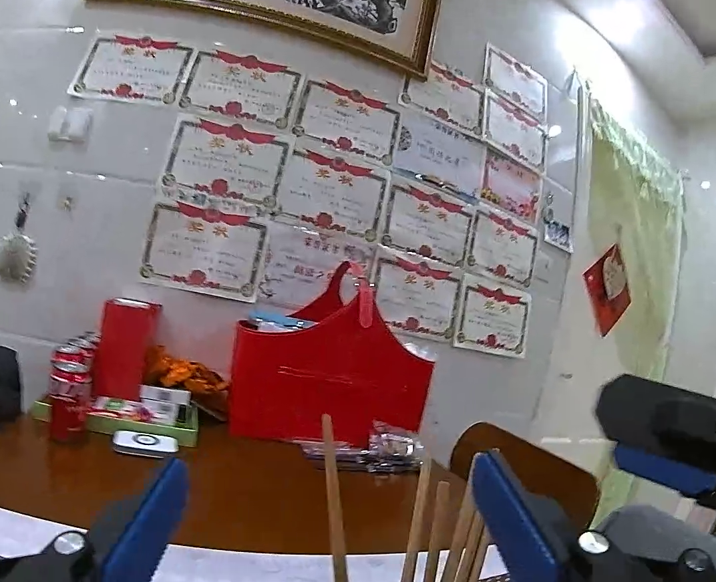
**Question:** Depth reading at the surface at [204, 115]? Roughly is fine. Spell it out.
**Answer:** eighty-five centimetres

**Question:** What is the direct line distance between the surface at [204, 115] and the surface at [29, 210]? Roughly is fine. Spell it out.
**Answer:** forty-seven centimetres

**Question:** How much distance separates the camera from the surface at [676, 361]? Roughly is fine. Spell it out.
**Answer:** one hundred fifty-nine centimetres

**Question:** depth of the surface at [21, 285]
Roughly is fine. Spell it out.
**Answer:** seventy centimetres

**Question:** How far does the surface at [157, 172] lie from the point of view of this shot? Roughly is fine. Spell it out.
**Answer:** eighty-two centimetres

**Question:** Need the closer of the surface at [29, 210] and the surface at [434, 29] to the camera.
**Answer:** the surface at [29, 210]

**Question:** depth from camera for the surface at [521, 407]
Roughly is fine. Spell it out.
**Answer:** one hundred twenty-four centimetres

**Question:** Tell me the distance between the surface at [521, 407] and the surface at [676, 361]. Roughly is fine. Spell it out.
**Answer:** one hundred fourteen centimetres

